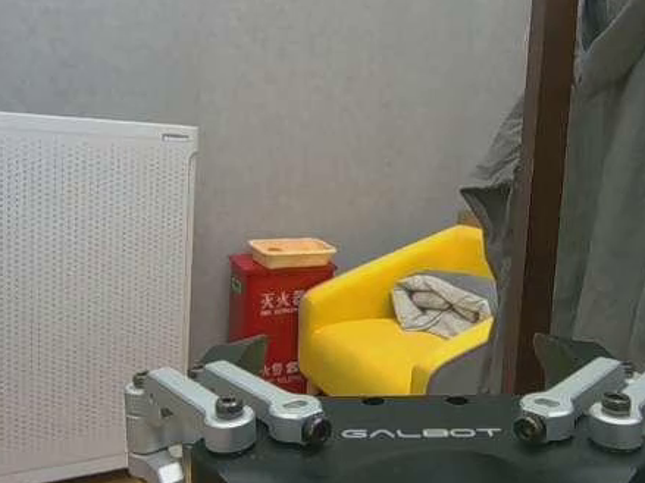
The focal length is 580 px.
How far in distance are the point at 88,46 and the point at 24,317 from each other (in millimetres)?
761

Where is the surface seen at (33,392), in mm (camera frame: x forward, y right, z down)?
(1386, -652, 341)

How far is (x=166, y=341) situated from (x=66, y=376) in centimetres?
22.9

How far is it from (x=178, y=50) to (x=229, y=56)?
0.156 metres

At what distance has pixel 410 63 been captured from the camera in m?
2.073

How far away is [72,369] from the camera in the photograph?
1407 mm

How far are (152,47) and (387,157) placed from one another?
86.9cm

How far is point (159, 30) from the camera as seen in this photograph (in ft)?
5.553

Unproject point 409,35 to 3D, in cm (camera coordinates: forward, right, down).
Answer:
(204.9, 31.4, -74.4)

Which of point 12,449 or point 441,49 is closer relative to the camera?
point 12,449

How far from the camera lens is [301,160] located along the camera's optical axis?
1.950 metres

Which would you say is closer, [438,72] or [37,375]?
[37,375]

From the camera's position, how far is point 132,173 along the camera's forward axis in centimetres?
137.9

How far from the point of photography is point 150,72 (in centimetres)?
170.2

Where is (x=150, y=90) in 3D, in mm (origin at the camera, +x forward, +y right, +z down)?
(1709, -496, -440)

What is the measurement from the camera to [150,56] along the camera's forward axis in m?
1.694

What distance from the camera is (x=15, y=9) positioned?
1542mm

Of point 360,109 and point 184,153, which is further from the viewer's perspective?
point 360,109

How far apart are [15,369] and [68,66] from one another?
80.0 cm

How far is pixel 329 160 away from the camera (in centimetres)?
200.1

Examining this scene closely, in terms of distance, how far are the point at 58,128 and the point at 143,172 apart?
199 mm
